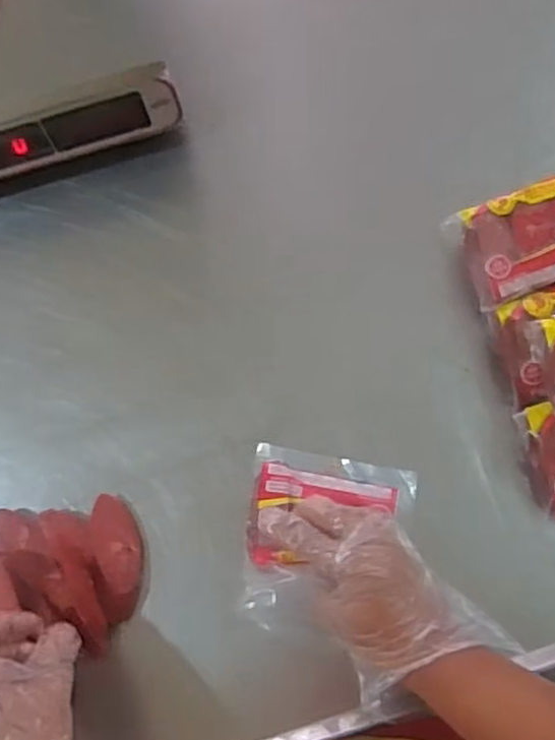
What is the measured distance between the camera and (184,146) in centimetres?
79.1

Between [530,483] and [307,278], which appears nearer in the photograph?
[530,483]

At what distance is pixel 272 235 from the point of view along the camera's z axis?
74.5 cm

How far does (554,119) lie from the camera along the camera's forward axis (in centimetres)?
72.3

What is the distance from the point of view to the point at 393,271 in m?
0.712

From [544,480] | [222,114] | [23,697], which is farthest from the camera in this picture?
[222,114]

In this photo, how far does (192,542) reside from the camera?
667 mm

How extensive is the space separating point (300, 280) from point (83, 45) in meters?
0.332

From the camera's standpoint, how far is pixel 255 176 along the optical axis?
770mm

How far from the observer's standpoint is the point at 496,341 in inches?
26.36

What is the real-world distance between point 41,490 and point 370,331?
34.5cm

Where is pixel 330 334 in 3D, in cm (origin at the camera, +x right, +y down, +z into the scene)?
(5.2, -3.1, 70.5)

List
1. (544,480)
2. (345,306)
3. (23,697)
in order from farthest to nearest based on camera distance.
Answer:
(345,306) > (544,480) > (23,697)

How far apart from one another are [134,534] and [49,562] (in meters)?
0.076

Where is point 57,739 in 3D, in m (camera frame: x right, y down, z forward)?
(-0.160, 0.269, 0.519)

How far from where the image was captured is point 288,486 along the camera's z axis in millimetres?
664

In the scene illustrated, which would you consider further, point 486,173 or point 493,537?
point 486,173

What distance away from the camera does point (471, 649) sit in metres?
0.569

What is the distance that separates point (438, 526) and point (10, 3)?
645 millimetres

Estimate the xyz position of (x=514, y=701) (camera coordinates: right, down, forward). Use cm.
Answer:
(17.2, 24.1, 50.0)

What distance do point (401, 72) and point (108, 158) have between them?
0.307 m

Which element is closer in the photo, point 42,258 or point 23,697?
point 23,697

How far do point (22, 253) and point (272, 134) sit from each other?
0.277 m
